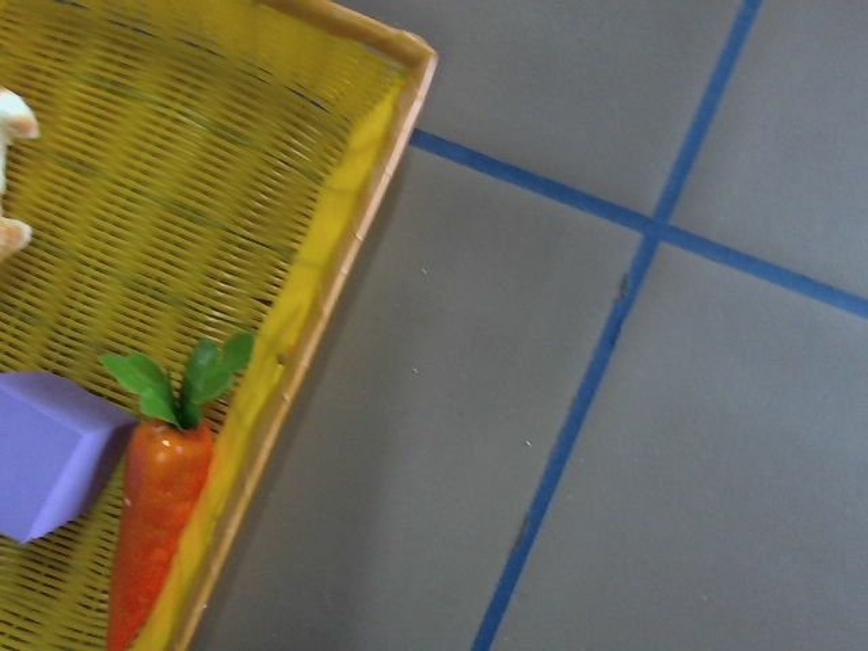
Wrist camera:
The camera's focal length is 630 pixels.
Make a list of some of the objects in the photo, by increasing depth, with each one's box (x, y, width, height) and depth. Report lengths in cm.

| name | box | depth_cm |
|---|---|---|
| purple block | [0, 372, 136, 170] | 29.8 |
| orange toy carrot | [100, 332, 154, 319] | 31.6 |
| white plush toy | [0, 87, 39, 173] | 32.4 |
| yellow wicker basket | [0, 0, 435, 651] | 34.9 |

